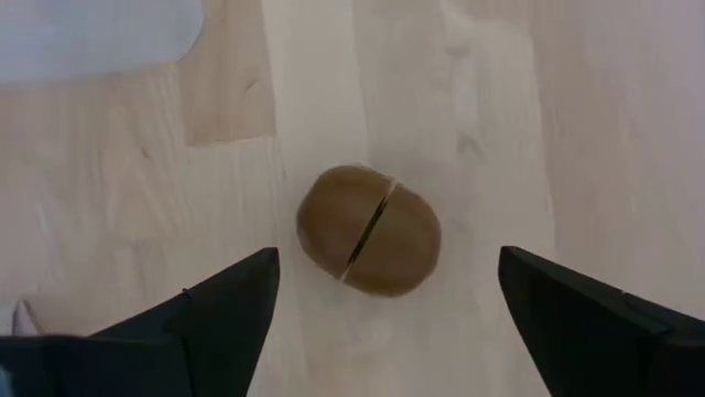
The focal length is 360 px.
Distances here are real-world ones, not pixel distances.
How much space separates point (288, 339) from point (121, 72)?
167 millimetres

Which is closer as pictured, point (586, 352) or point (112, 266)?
point (586, 352)

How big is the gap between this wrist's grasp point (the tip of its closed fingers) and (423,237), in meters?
0.051

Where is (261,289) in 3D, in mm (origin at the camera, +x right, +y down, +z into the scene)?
(-24, 23, 90)

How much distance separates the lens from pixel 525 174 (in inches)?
7.71

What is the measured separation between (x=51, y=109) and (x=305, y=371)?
0.635 feet

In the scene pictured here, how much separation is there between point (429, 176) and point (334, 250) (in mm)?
73

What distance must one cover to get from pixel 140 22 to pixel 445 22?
16.1cm

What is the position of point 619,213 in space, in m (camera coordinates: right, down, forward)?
(0.149, 0.008, 0.199)

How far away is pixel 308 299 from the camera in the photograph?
0.637 feet

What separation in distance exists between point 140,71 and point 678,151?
0.297 metres

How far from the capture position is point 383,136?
7.55 inches

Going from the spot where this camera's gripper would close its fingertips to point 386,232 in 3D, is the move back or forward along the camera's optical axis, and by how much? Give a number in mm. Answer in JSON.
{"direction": "forward", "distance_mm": 41}

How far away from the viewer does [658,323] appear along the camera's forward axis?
0.198 ft

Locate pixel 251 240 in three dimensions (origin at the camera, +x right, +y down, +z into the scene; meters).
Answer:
(-0.055, 0.022, 0.191)

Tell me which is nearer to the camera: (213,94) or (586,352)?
(586,352)

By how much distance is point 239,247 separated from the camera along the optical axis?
19.1 cm

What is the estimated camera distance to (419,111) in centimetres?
19.2

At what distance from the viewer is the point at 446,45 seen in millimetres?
191

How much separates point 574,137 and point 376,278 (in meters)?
0.138

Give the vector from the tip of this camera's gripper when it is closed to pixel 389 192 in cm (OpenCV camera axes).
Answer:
(0.4, -2.2, 4.4)

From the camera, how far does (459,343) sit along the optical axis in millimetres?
199

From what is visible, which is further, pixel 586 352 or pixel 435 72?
pixel 435 72

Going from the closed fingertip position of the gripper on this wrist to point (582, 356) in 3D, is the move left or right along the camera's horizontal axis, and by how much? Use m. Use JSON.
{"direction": "right", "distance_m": 0.036}

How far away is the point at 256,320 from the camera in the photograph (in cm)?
8.7
